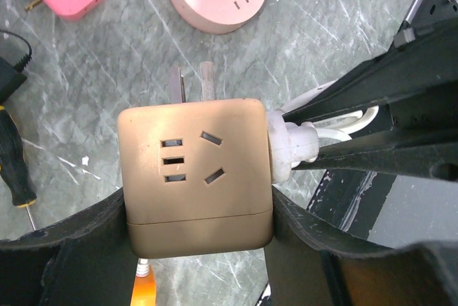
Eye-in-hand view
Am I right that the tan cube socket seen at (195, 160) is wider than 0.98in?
Yes.
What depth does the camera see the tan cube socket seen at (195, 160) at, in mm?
100mm.
